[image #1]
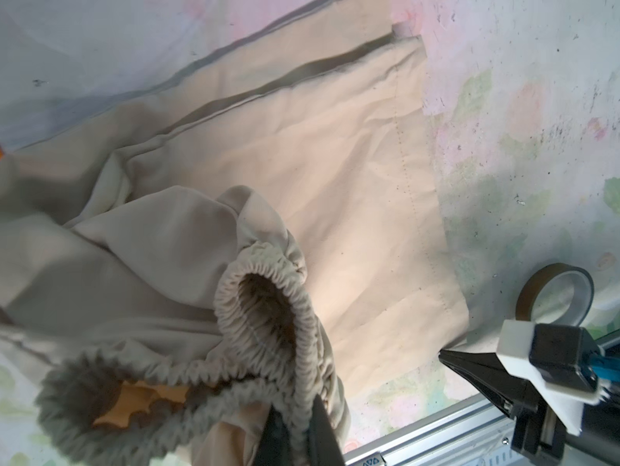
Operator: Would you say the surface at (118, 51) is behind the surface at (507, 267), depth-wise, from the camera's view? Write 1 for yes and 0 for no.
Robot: 0
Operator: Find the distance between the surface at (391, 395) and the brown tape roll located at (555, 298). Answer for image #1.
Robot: About 23.0 cm
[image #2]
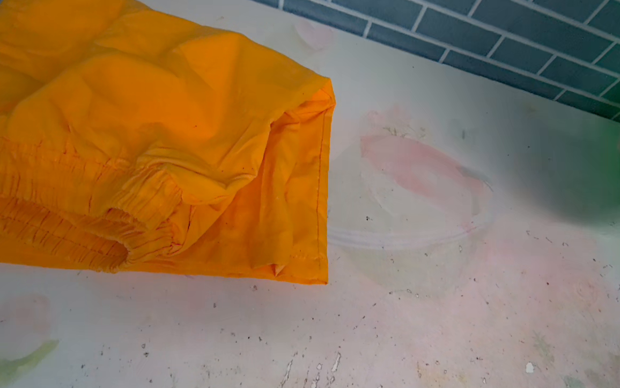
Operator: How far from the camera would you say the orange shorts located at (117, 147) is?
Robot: About 31.4 cm
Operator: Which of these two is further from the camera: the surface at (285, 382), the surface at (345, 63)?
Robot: The surface at (345, 63)
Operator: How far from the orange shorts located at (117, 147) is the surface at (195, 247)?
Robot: About 9.6 cm
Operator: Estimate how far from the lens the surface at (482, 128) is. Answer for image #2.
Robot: About 51.6 cm
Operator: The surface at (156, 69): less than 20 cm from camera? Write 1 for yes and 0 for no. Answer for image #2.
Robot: 0
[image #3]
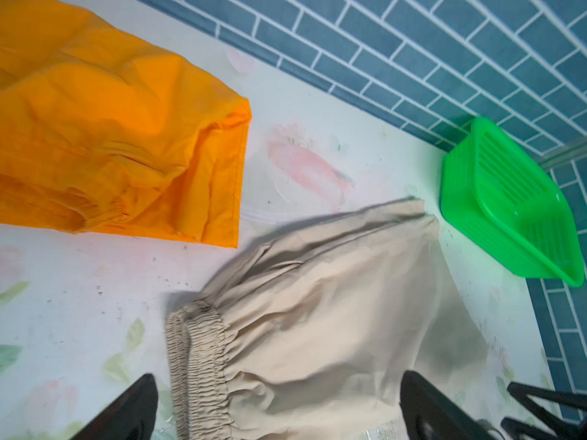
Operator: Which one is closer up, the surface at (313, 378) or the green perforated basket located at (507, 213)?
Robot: The surface at (313, 378)
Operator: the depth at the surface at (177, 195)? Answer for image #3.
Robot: About 30.3 cm
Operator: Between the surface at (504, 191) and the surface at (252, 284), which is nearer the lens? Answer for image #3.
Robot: The surface at (252, 284)
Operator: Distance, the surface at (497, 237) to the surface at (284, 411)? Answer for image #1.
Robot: About 32.3 cm
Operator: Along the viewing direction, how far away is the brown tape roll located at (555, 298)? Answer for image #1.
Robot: About 33.2 cm
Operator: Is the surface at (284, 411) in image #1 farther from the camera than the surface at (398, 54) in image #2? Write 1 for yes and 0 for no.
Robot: 0
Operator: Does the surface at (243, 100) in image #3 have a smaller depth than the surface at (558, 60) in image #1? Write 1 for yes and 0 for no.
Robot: 0
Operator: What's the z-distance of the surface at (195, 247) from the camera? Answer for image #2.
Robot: About 31.6 cm
